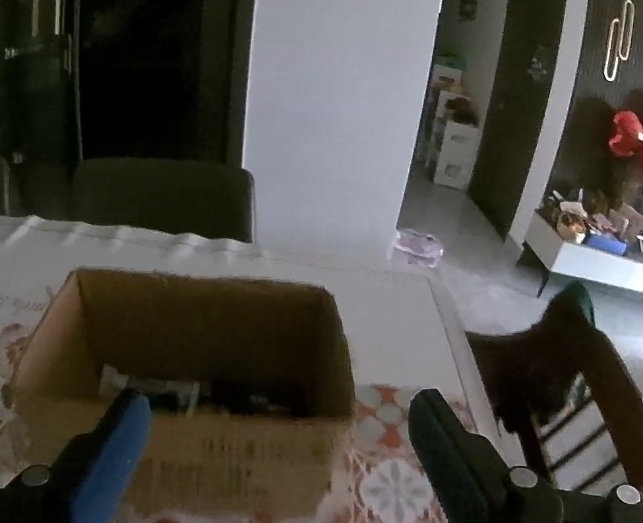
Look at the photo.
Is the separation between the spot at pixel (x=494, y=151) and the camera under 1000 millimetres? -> no
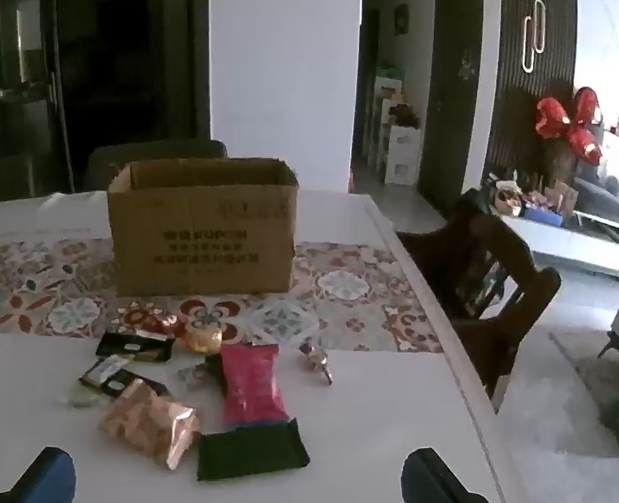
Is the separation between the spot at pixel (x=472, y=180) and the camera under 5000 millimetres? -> yes
